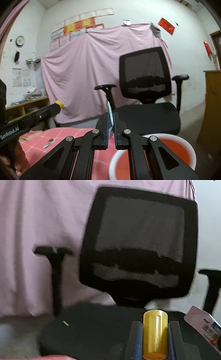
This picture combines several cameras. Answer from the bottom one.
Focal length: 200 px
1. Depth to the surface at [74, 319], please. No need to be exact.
Roughly 60 cm from the viewpoint.
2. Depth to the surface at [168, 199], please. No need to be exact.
Roughly 82 cm from the viewpoint.
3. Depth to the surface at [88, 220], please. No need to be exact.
Roughly 80 cm from the viewpoint.
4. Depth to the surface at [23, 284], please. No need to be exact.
Roughly 89 cm from the viewpoint.
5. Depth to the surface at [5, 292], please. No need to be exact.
Roughly 89 cm from the viewpoint.
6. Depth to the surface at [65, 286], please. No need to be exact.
Roughly 101 cm from the viewpoint.
